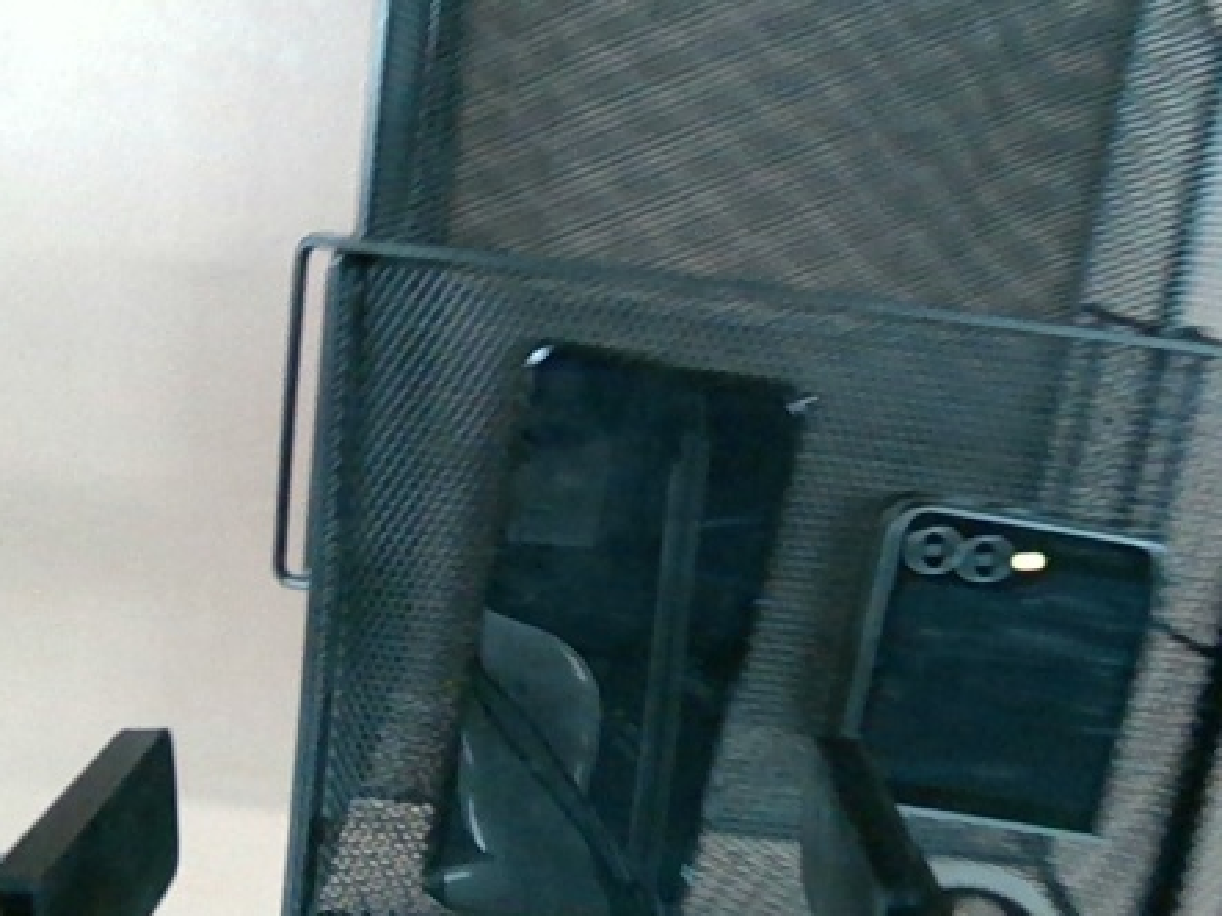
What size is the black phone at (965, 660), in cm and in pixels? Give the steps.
Actual size ≈ 7.0 cm
Edges: (862, 640), (1130, 693)
Apparent size = √((1130 − 862)² + (693 − 640)²) = 273 px
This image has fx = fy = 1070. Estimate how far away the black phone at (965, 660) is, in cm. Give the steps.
Distance = focal length × actual size / apparent size = 1070 × 7.0 / 273 = 27.4 cm
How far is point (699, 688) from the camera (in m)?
0.276
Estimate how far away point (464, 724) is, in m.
0.280
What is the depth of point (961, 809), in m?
0.275
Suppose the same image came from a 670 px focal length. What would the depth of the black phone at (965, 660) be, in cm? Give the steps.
Distance = focal length × actual size / apparent size = 670 × 7.0 / 273 = 17.2 cm
